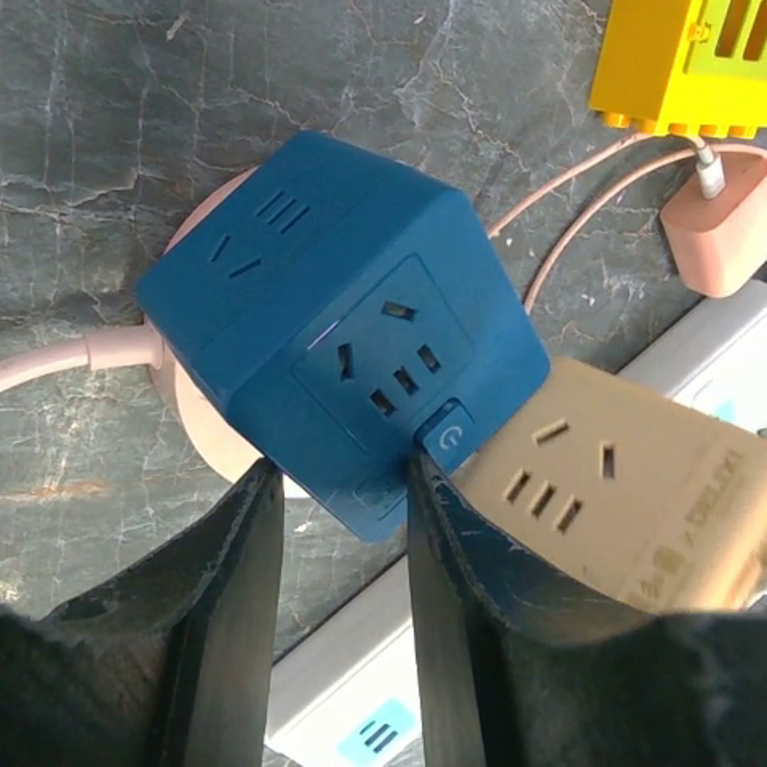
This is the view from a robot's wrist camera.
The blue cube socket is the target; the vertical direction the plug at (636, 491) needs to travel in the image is up.
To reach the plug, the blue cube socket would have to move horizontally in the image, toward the right.
